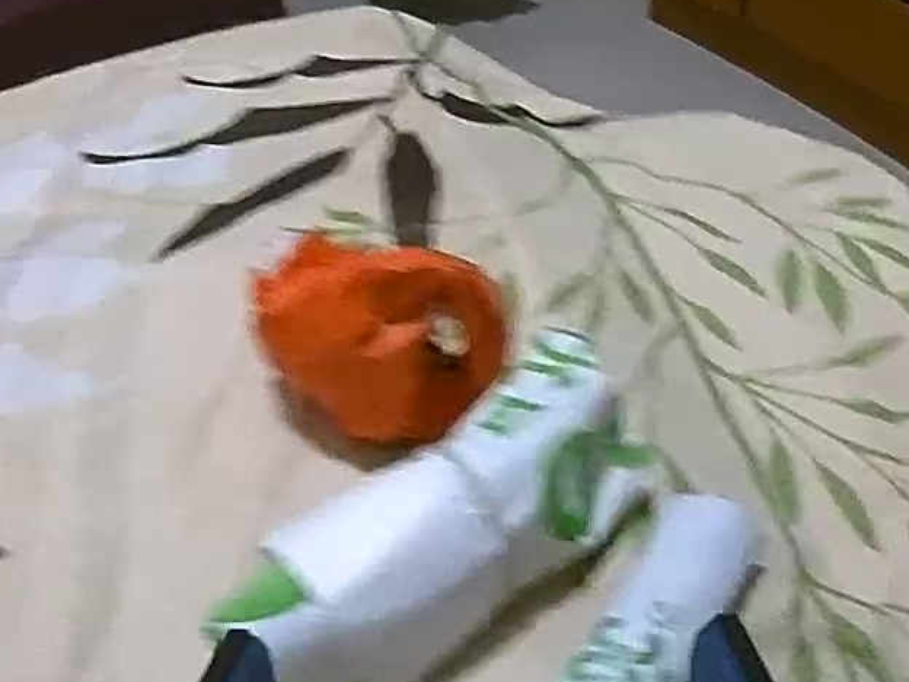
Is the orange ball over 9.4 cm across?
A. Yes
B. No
B.
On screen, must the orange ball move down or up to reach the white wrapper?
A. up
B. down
B.
